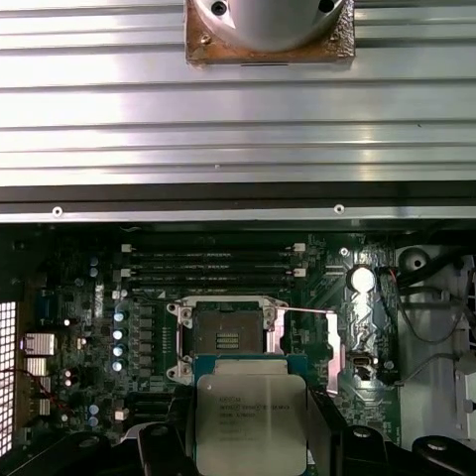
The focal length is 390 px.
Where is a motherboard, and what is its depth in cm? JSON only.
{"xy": [136, 301], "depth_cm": 33.7}
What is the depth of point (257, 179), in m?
0.364
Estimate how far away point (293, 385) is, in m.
0.151
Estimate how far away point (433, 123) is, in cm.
36.1
